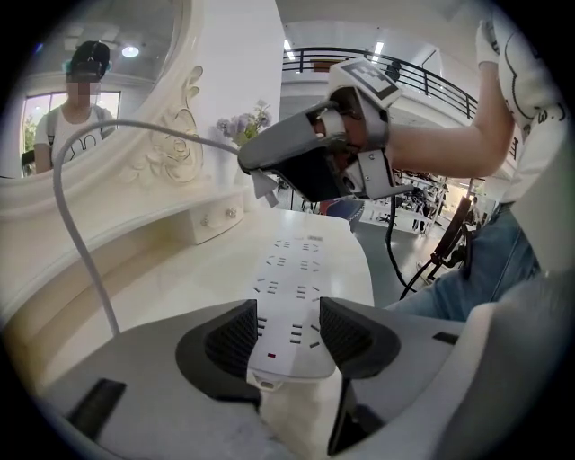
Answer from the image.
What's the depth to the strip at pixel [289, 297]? Close to 14.3 centimeters.
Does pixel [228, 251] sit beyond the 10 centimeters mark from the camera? yes
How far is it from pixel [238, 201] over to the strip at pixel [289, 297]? Around 26.5 centimeters.
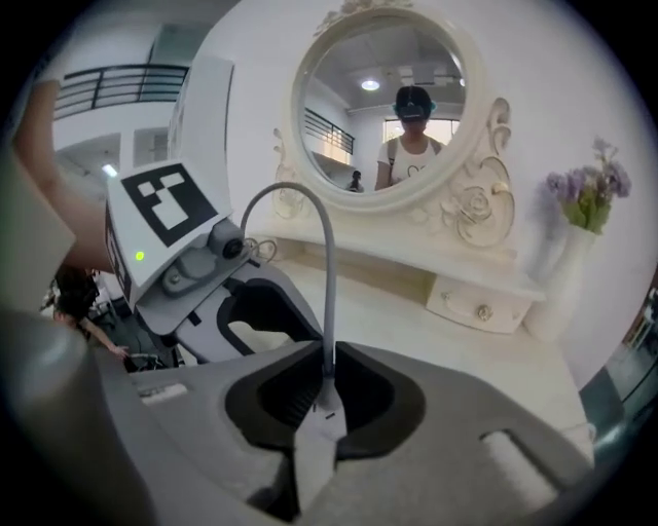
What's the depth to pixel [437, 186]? Close to 25.3 centimeters.
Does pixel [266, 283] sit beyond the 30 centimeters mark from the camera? no
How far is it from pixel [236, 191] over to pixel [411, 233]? Around 87.5 centimeters.
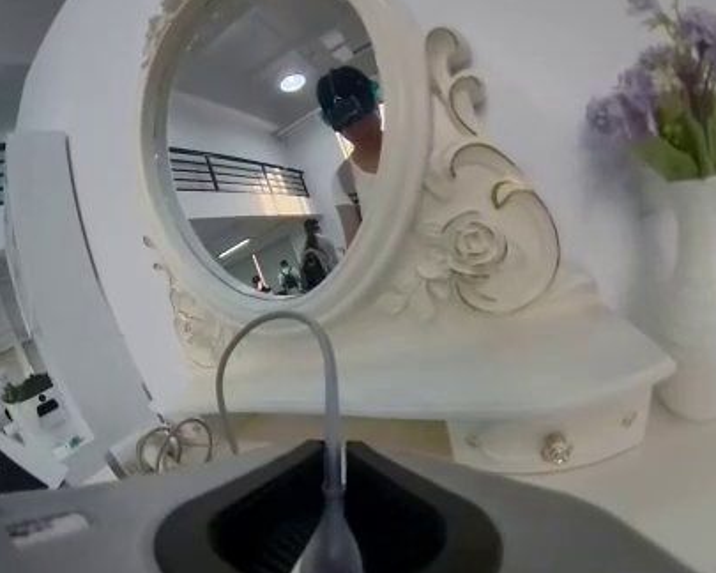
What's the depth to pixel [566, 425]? Close to 15.9 centimeters.
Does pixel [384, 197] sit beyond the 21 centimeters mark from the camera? yes
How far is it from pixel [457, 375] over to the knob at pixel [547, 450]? Around 10.0 centimeters.
